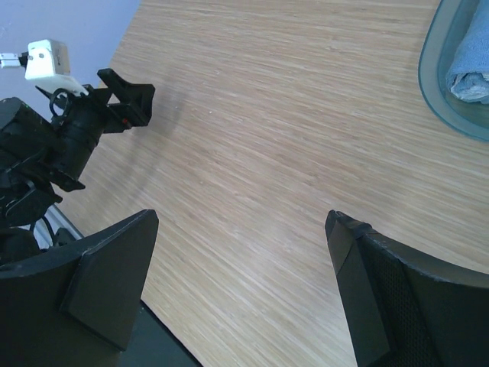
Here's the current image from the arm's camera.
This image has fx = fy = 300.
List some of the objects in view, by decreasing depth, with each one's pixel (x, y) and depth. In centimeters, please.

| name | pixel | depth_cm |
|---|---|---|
| teal plastic tray | [451, 21] | 29.0 |
| blue towel | [467, 77] | 27.4 |

